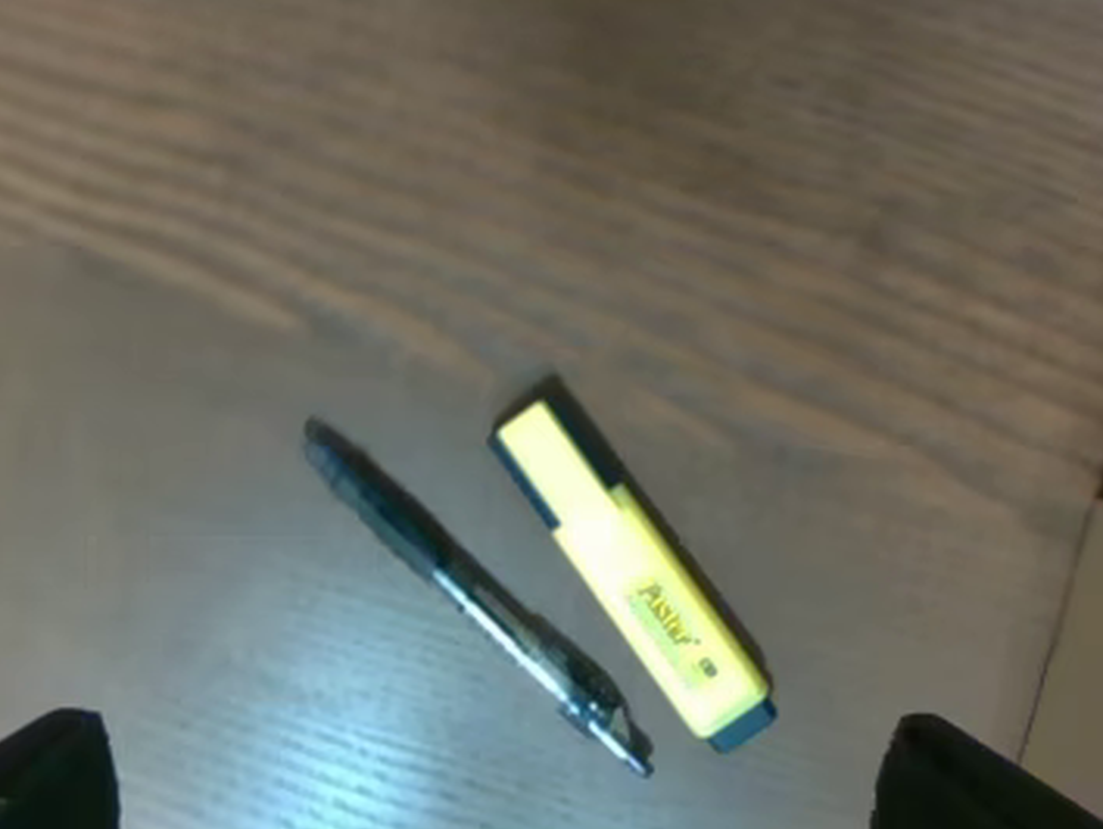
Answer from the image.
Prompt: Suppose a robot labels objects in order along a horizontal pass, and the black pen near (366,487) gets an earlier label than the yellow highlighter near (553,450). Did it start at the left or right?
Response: left

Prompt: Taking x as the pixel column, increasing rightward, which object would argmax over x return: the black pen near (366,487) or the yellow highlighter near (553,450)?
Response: the yellow highlighter

